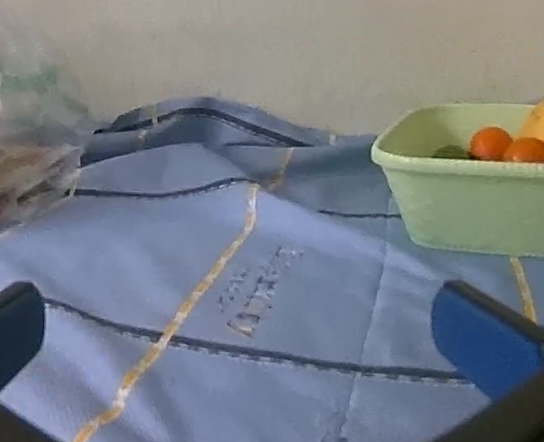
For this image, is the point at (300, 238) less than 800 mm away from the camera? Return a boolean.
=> true
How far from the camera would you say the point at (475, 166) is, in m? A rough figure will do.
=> The depth is 0.29 m.
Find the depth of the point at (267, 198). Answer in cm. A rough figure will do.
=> 39 cm from the camera.
